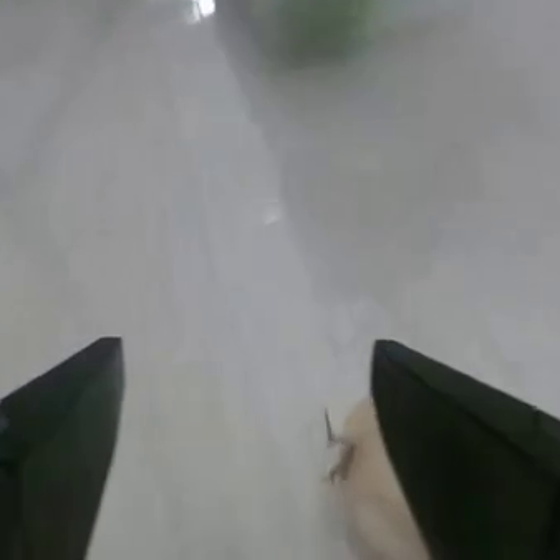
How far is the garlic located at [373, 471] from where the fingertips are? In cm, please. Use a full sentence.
The straight-line distance between the gripper tips and the garlic located at [373, 471] is 5.0cm.
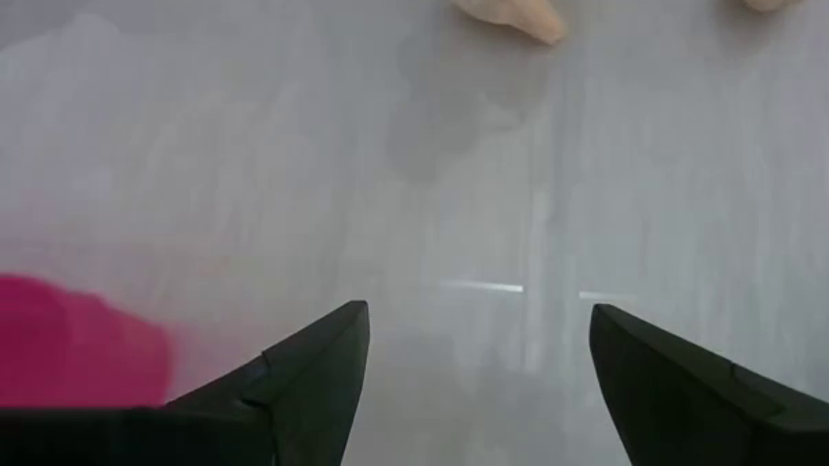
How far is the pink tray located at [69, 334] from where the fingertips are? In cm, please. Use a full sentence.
The straight-line distance between the gripper tips and the pink tray located at [69, 334] is 12.7cm.
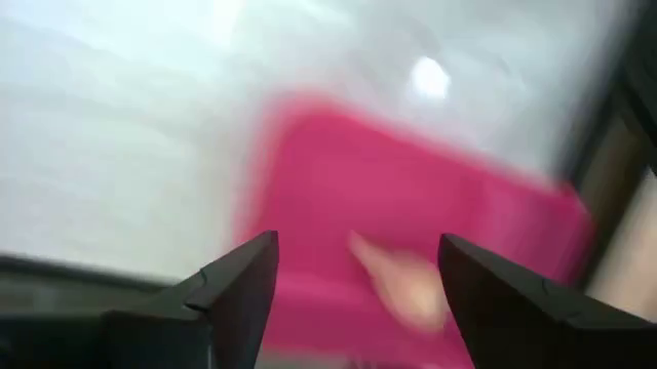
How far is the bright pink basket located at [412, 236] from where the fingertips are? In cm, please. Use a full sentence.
The straight-line distance between the gripper tips and the bright pink basket located at [412, 236] is 14.2cm.
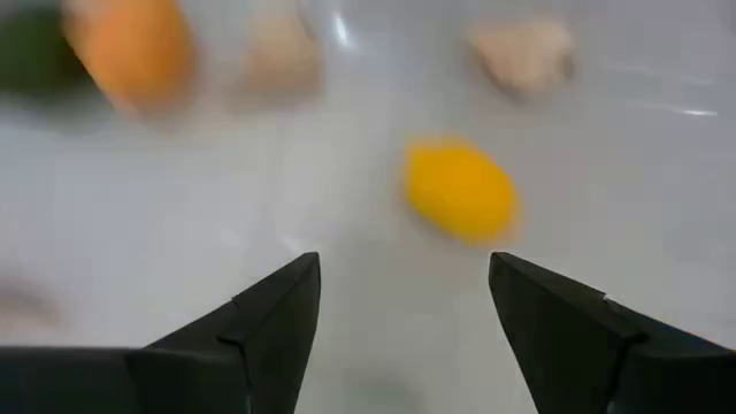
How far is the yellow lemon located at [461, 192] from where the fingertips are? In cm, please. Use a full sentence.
The straight-line distance between the gripper tips and the yellow lemon located at [461, 192] is 10.1cm.
